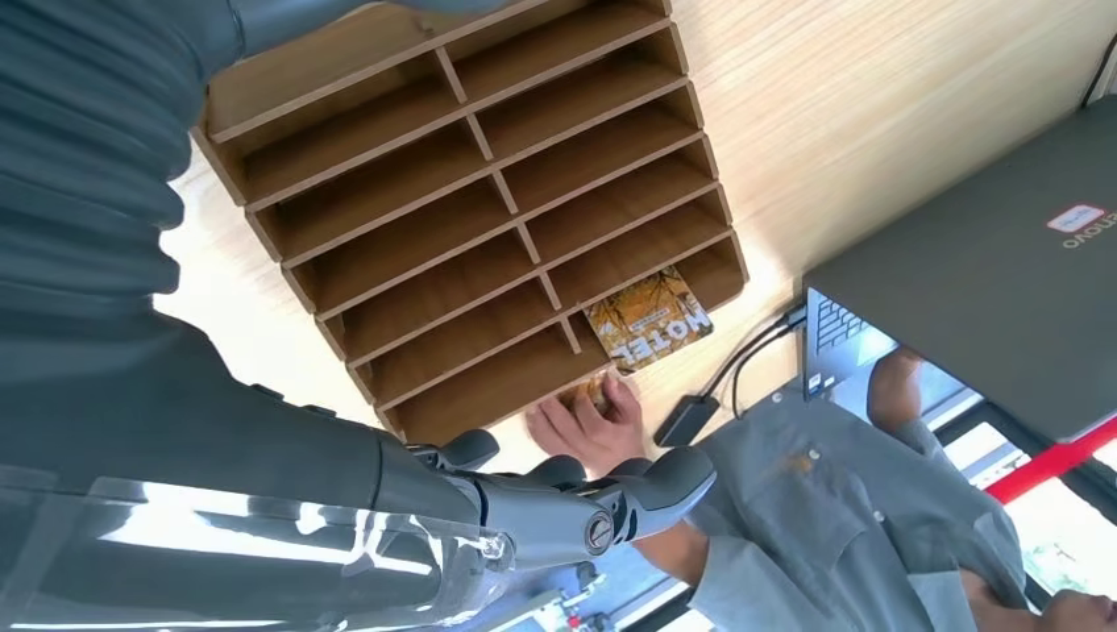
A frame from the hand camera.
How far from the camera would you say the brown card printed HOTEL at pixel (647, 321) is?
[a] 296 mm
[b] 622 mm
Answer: [a]
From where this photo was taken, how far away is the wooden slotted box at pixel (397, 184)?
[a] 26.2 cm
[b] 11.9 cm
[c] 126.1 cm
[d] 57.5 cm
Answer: [a]
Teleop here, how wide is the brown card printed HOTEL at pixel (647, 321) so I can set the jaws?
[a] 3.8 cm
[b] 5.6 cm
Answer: [b]
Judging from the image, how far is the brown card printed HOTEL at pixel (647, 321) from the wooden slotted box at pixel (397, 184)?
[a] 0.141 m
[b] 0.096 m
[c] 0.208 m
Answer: [a]
